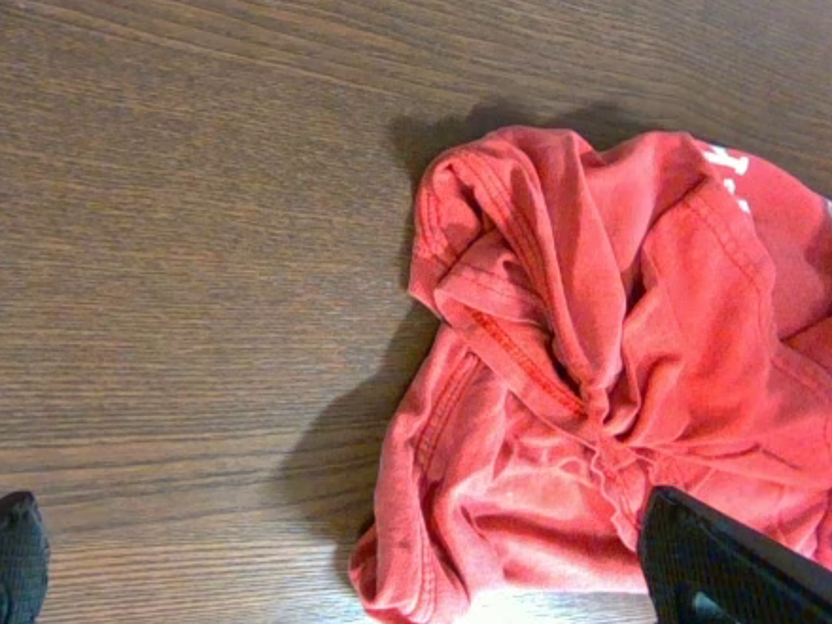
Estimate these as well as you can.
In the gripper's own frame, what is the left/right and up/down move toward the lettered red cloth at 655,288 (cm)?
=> Right: 13 centimetres and down: 3 centimetres.
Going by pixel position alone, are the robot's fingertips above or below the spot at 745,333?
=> Below.
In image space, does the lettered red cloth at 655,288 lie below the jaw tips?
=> No.
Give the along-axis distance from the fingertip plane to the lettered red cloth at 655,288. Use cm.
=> Approx. 16 centimetres.
